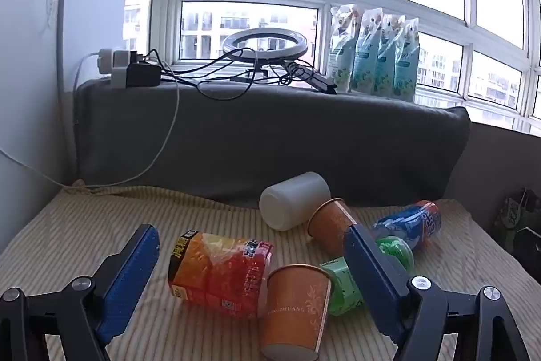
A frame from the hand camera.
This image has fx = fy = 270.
After a quarter turn clockwise of the image, which of the white cup @ <287, 204> or the orange paper cup @ <292, 324> lies closer to the left edge?
=> the orange paper cup
Would the striped cloth @ <181, 358> have to move leftward in the picture to reach its centre?
=> no
